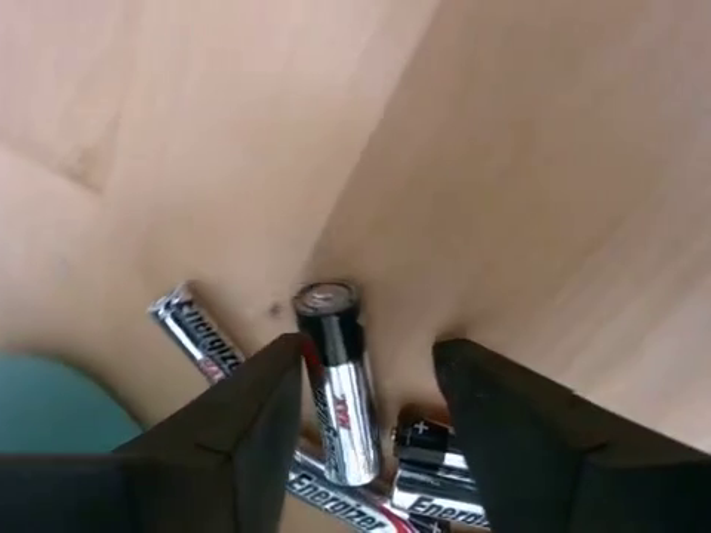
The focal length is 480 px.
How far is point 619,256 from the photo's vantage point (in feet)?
0.272

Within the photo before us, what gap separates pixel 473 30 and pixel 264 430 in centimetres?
6.6

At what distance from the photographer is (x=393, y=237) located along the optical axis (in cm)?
8.8

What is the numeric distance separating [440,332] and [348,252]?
24 millimetres

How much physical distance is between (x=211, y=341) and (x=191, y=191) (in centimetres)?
3.3

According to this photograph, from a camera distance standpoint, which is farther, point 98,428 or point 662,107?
point 98,428

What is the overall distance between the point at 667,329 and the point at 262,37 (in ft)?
0.283

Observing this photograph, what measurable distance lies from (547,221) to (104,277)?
0.300 ft

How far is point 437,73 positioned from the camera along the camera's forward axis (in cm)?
7.4

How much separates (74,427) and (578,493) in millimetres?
103

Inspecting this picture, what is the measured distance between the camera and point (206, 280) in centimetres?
10.0

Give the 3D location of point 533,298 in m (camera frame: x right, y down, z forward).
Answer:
(0.033, 0.006, 0.089)

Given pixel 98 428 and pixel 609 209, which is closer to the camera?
pixel 609 209

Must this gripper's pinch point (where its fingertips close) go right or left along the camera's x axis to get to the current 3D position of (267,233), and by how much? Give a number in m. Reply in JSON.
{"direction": "left", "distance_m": 0.024}

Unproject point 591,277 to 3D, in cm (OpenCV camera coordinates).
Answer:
(4.1, 0.2, 8.5)

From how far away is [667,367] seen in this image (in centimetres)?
9.1

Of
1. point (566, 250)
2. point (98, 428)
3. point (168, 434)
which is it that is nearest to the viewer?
point (168, 434)

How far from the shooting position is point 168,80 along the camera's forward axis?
0.268 ft

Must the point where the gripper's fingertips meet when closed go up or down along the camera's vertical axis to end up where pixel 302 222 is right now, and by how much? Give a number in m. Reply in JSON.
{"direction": "up", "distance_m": 0.028}

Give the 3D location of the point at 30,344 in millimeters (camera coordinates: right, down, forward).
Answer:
(-83, 20, 118)

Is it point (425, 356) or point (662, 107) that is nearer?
point (662, 107)

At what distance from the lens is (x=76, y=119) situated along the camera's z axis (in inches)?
3.48

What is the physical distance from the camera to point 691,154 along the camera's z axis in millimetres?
74

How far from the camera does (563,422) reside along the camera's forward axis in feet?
0.214

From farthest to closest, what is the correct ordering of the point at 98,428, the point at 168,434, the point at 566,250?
the point at 98,428
the point at 566,250
the point at 168,434

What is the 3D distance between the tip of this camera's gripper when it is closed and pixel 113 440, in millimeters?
67

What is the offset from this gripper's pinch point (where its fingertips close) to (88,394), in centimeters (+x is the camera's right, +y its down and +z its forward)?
(-7.2, 1.1, 0.5)
